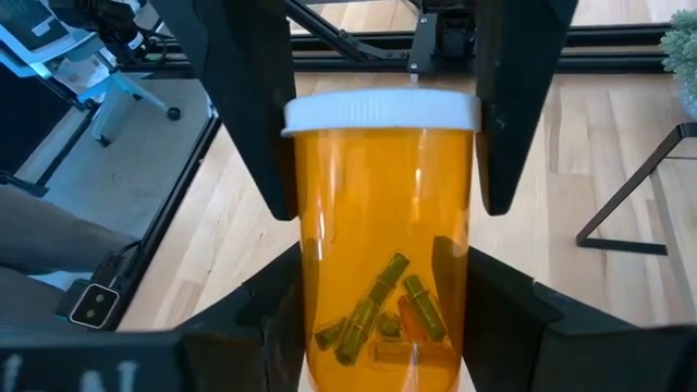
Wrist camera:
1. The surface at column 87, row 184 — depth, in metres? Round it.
1.69 m
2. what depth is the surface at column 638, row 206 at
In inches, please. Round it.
15 in
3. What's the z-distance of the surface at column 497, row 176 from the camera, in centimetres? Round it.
8 cm
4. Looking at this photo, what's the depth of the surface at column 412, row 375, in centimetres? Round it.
8 cm
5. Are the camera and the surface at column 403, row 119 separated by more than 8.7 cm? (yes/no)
no
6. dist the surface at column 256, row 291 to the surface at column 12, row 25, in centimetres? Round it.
198 cm
